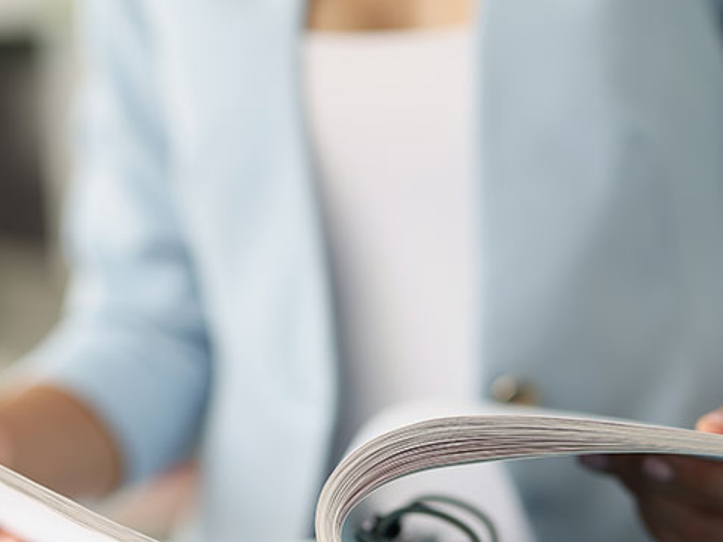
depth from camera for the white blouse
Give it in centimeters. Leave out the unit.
97.7
